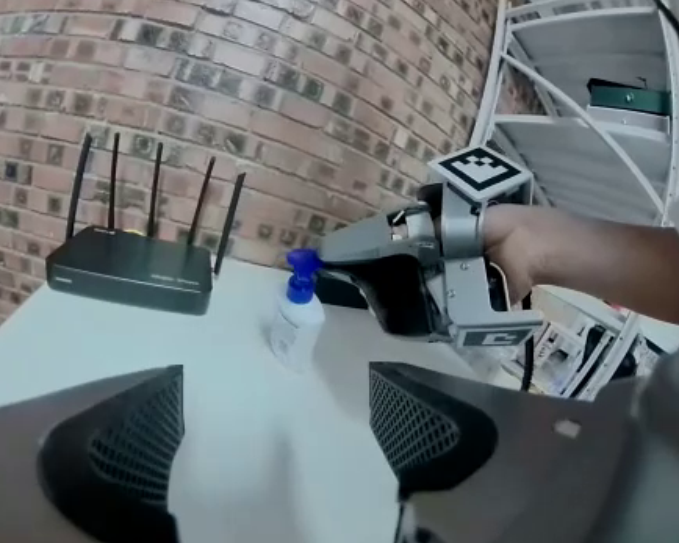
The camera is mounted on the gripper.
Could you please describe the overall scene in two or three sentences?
A white table stands against a brick wall, with a black router with several antennas and a white bottle with a blue top on it. A person's arm reaches in from the right with a gripper device bearing black-and-white markers, close to the bottle's top. White shelving is visible on the right, and the dark jaws of the camera's own gripper frame the bottom of the view.

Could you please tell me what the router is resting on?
The white table

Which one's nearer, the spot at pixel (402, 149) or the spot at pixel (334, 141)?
spot at pixel (334, 141)

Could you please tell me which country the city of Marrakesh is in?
Marrakesh is in Morocco.

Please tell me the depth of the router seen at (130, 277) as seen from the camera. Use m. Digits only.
0.233

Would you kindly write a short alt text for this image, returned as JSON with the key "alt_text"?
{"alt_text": "A hand-held gripper reaches towards a bottle on a table beside a router, in front of a brick wall."}

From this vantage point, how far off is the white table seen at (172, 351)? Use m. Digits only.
0.231

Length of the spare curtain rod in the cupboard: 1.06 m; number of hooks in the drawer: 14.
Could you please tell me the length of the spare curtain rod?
1.06 m

